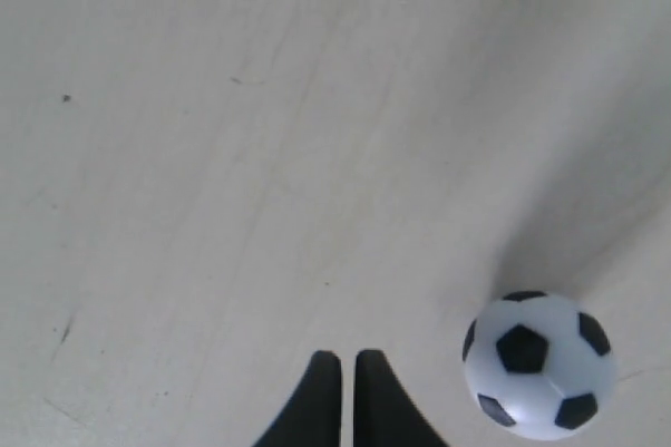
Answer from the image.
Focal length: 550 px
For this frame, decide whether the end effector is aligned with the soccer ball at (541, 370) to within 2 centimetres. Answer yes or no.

No

